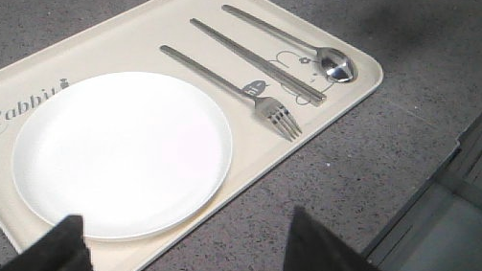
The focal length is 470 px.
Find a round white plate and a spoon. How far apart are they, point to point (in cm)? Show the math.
Round white plate: pixel (127, 150), depth ≈ 41.2 cm
Spoon: pixel (338, 66), depth ≈ 47.8 cm
Difference across the image ≈ 22.2 cm
Depth difference = 47.8 - 41.2 = 6.6 cm
Distance = √(difference across the image² + depth difference²) = √(22.2² + 6.6²) = 23.2 cm
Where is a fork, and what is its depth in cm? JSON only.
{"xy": [270, 109], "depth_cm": 42.5}
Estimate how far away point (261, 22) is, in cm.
53.6
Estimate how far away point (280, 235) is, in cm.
35.8
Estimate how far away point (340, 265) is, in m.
0.089
